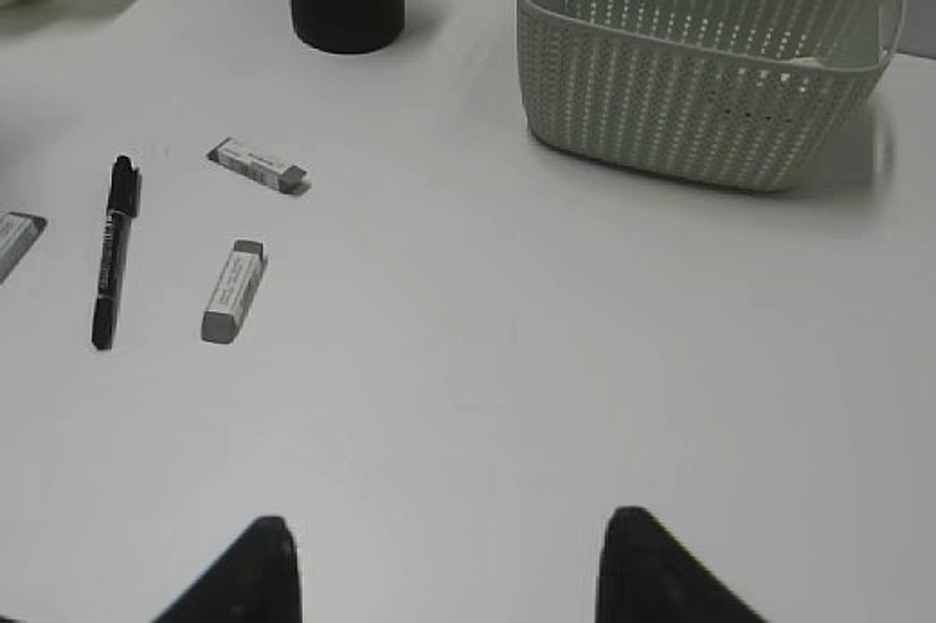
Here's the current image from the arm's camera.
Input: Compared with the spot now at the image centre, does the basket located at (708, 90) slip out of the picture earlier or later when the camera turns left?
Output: earlier
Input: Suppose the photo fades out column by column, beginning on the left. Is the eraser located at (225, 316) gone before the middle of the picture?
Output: yes
